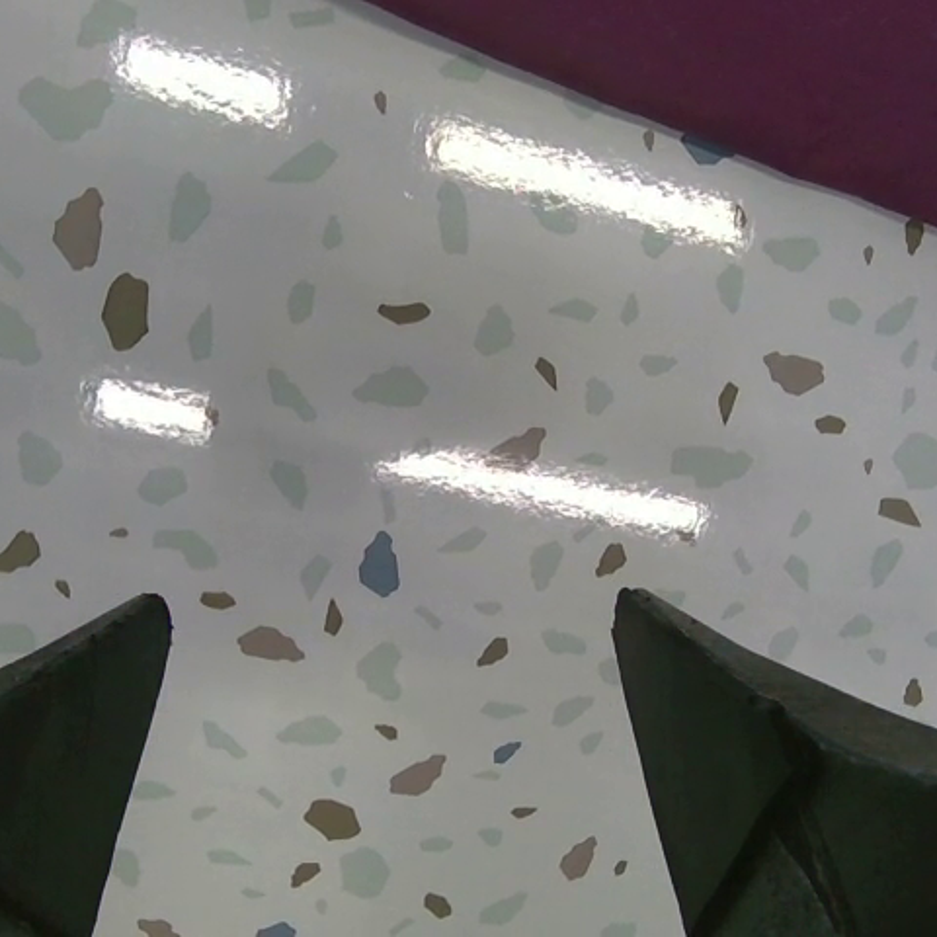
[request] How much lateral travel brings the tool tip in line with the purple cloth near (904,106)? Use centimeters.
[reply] right: 13.6
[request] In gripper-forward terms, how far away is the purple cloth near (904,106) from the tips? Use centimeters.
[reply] 12.8
